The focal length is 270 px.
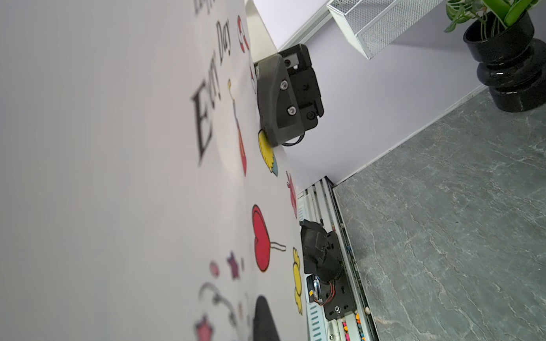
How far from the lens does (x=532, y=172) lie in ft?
1.670

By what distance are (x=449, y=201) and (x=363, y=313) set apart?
0.890 feet

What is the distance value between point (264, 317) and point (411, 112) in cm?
77.2

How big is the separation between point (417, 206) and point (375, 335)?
26.4 centimetres

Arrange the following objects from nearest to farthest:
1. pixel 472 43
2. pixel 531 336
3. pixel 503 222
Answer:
pixel 531 336, pixel 503 222, pixel 472 43

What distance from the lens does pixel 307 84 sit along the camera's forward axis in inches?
8.87

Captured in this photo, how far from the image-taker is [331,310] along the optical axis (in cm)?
59.6

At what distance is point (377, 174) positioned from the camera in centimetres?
75.0

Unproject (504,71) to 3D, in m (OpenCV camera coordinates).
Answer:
(0.437, -0.177, 0.546)

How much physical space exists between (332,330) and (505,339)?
27.6 cm

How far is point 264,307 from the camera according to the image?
0.088 meters

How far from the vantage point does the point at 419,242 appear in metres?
0.565

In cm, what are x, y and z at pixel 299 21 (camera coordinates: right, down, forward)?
(6.1, -33.5, 64.0)

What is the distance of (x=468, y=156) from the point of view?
0.606 meters

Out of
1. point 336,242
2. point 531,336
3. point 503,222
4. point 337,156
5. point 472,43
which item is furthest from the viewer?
point 337,156

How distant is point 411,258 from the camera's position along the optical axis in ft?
1.820

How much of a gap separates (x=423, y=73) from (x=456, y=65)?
7.1 cm

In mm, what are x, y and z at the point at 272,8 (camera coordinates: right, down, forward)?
(-5, -360, 625)

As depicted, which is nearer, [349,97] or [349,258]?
[349,258]

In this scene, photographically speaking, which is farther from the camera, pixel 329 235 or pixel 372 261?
pixel 329 235

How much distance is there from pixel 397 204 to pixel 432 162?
12.0 cm

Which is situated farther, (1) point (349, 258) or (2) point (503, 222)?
(1) point (349, 258)

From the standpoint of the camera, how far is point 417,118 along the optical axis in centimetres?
74.3
